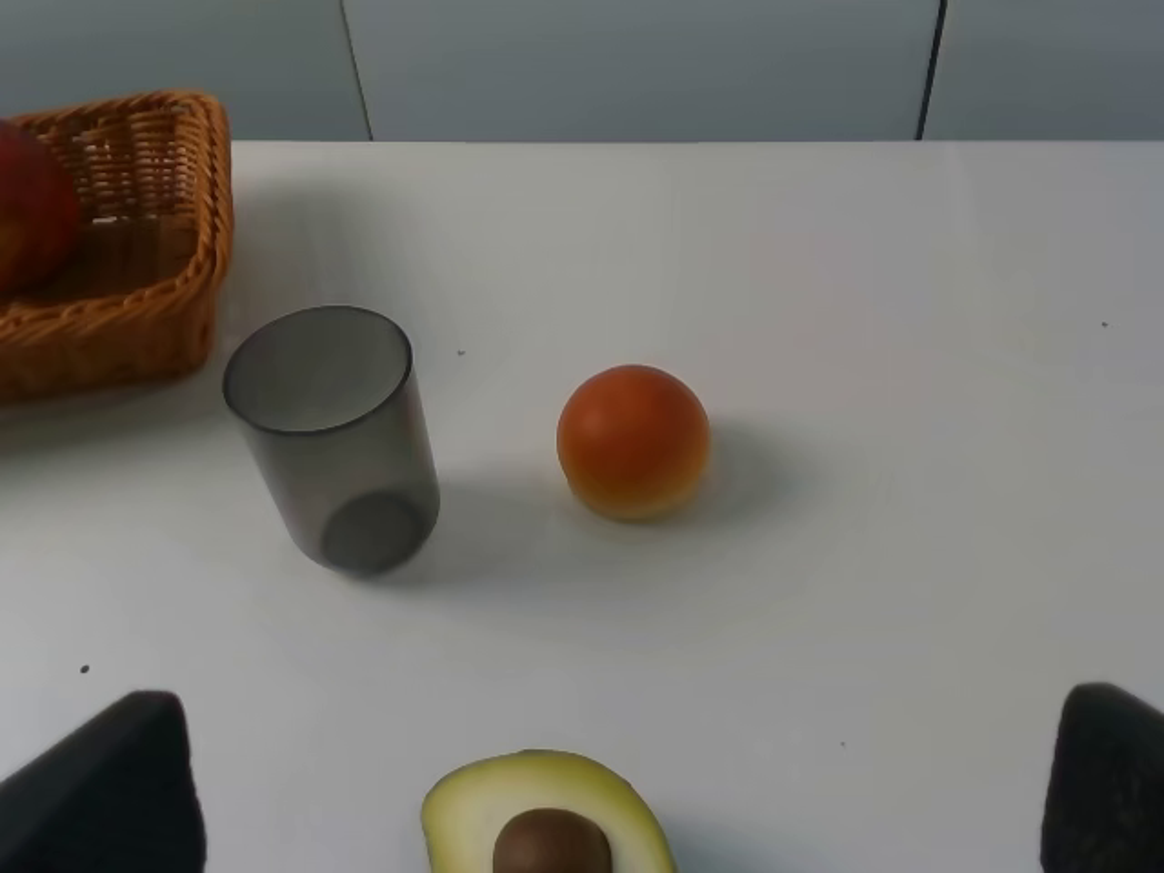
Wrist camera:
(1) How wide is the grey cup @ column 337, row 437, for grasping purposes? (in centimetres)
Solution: 6.3 centimetres
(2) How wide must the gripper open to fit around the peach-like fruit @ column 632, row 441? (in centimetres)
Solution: 6.3 centimetres
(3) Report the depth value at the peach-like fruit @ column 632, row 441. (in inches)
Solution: 17.2 inches
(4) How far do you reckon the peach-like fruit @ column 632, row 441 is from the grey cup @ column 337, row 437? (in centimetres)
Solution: 11.7 centimetres
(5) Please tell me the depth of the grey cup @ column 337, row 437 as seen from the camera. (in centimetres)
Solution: 38.2 centimetres
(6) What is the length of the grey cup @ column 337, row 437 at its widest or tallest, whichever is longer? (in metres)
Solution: 0.110 metres
